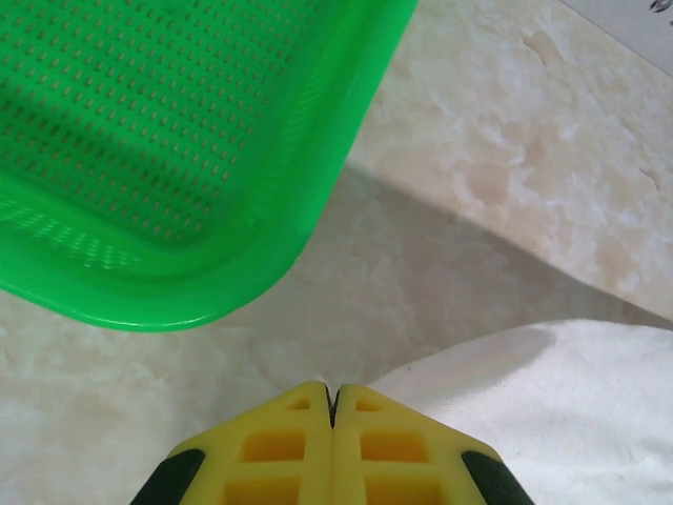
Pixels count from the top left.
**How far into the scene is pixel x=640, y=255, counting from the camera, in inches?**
13.9 inches

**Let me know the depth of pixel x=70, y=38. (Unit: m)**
0.243 metres

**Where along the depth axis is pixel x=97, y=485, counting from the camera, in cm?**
21.6 centimetres

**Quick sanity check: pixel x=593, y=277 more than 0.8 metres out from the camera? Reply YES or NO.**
NO

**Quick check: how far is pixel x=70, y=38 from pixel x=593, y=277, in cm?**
40.8 centimetres

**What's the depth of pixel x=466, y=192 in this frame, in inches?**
12.2 inches

